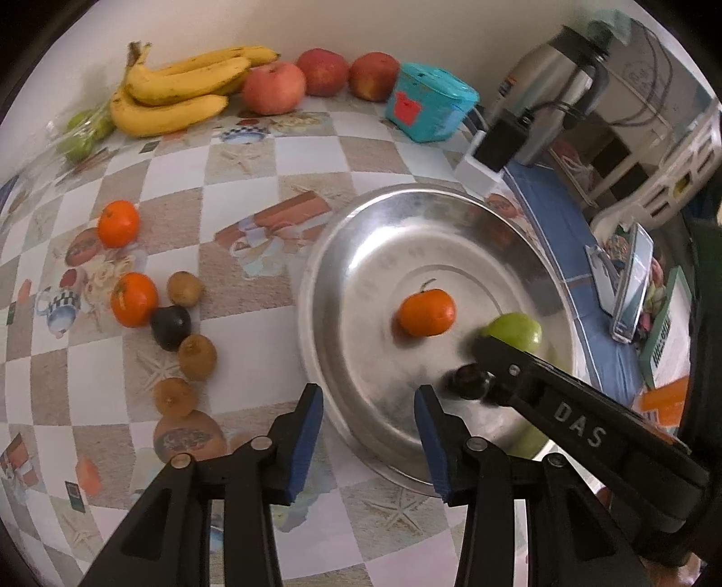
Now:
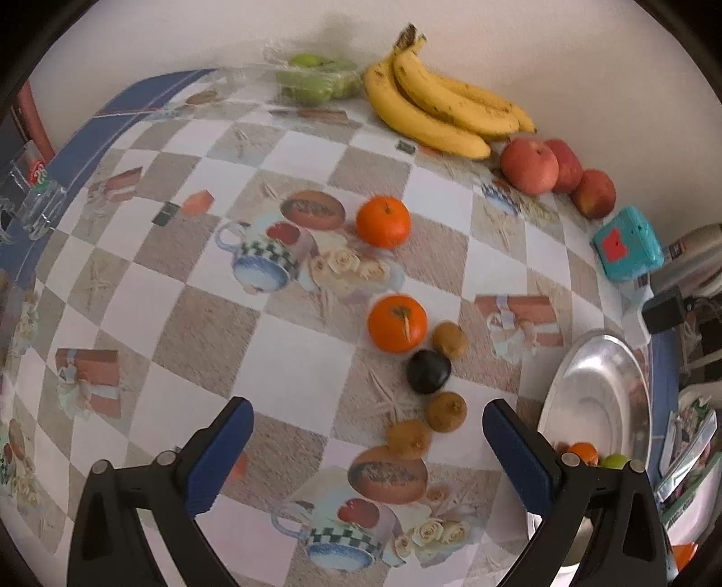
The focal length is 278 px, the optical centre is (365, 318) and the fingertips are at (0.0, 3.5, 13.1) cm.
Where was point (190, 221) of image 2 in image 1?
[23, 308]
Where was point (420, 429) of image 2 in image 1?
[169, 384]
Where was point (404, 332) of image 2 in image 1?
[121, 304]
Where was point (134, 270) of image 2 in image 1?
[8, 367]
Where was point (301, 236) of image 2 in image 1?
[77, 274]
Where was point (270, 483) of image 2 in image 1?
[115, 482]
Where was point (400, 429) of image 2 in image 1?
[155, 391]
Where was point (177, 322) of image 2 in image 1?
[34, 387]
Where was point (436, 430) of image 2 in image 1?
[191, 379]
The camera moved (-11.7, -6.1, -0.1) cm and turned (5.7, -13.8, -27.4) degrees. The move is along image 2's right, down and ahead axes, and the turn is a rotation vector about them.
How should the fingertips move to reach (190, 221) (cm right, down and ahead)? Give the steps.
Match in image 1: (23, 308)
Lens distortion: too large to triangulate
Estimated depth: about 18.3 cm
Right of the camera: about -14.2 cm
Down from the camera: about -7.8 cm
Offset = (right, down, depth) - fingertips = (-14.2, -7.8, 18.3) - (0.0, 3.5, 13.1) = (-14.2, -11.3, 5.2) cm
Between the fingers? no
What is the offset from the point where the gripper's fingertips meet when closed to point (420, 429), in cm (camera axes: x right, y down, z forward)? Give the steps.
Match in image 1: (169, 384)
Lens distortion: too large to triangulate
Estimated depth: about 14.6 cm
Right of the camera: about 3.1 cm
Down from the camera: about 6.3 cm
Offset = (right, down, depth) - fingertips = (3.1, 6.3, 14.6) - (0.0, 3.5, 13.1) = (3.1, 2.8, 1.5) cm
Between the fingers? no
